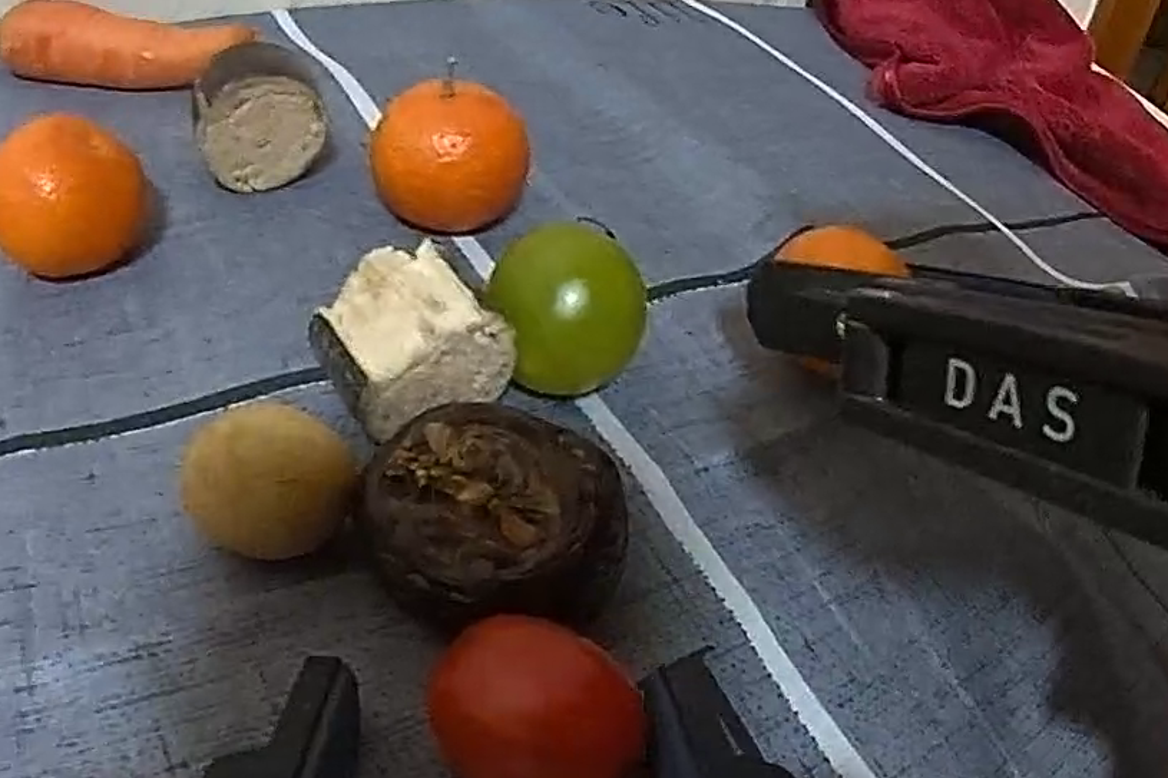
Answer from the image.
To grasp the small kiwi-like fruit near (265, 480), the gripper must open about three centimetres.
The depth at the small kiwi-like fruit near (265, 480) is thirteen centimetres.
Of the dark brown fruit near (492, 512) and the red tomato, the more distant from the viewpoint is the dark brown fruit.
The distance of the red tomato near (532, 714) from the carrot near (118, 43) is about twenty-five centimetres.
